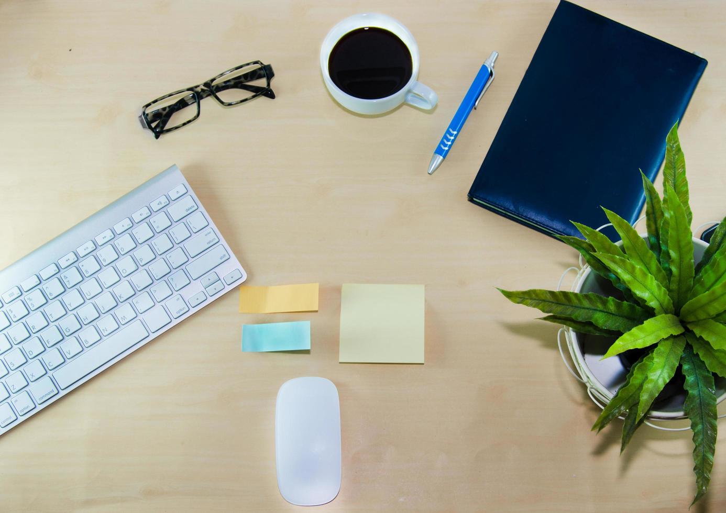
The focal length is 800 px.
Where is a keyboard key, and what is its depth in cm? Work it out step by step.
Location: (100, 354)
Edges: (56, 381), (144, 327)
Apparent size = sqrt((144 - 56)^2 + (381 - 327)^2) = 103 px
Real size ≈ 9.2 cm
Depth = focal length * real size / apparent size = 800 * 9.2 / 103 = 71.5 cm
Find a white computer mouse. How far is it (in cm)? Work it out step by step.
Location: (308, 441)
Edges: (308, 377), (309, 505)
Apparent size = sqrt((309 - 308)^2 + (505 - 377)^2) = 128 px
Real size ≈ 11.1 cm
Depth = focal length * real size / apparent size = 800 * 11.1 / 128 = 69.4 cm
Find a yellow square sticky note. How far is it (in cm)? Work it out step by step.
Location: (382, 323)
Edges: (340, 323), (422, 323)
Apparent size = 422 - 340 = 82 px
Real size ≈ 7.4 cm
Depth = focal length * real size / apparent size = 800 * 7.4 / 82 = 72.2 cm
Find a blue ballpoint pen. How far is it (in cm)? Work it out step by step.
Location: (464, 111)
Edges: (428, 173), (496, 53)
Apparent size = sqrt((496 - 428)^2 + (173 - 53)^2) = 138 px
Real size ≈ 12.8 cm
Depth = focal length * real size / apparent size = 800 * 12.8 / 138 = 74.2 cm
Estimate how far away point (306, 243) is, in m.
0.743
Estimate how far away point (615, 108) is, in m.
0.725
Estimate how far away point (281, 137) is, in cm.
76.1
